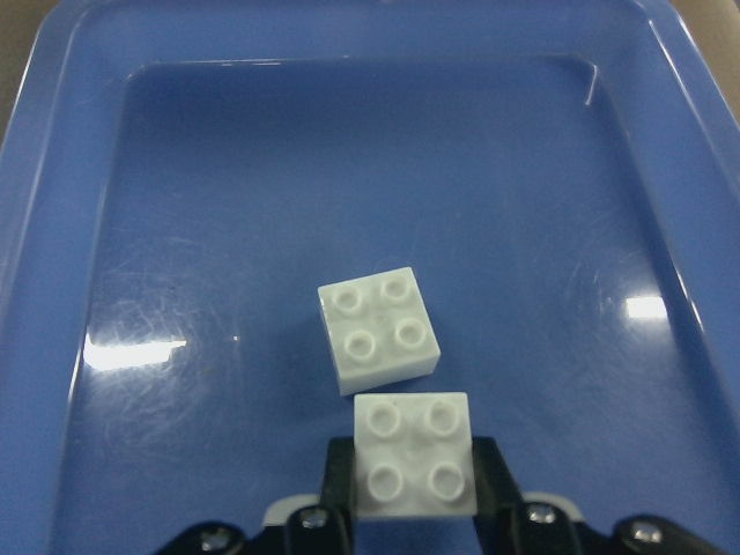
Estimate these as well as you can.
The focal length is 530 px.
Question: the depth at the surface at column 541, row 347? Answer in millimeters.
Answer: 188 mm

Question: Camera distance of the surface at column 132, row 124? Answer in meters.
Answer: 0.228 m

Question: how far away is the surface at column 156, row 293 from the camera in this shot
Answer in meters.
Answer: 0.192 m

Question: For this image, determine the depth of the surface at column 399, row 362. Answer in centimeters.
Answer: 16.2 cm

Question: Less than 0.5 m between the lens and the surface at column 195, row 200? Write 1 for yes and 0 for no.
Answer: 1

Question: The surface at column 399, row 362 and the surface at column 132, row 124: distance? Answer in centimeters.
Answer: 15.8 cm

